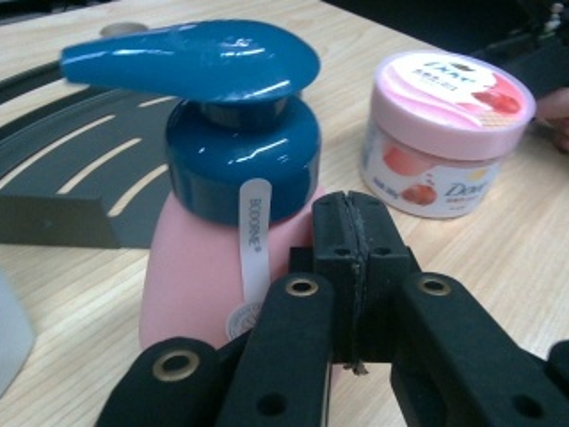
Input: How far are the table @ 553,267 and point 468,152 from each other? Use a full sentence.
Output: From the table @ 553,267 to point 468,152 it is 94 mm.
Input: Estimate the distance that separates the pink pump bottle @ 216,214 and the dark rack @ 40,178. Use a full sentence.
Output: The pink pump bottle @ 216,214 and the dark rack @ 40,178 are 227 mm apart.
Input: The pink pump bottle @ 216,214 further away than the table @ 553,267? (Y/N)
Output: N
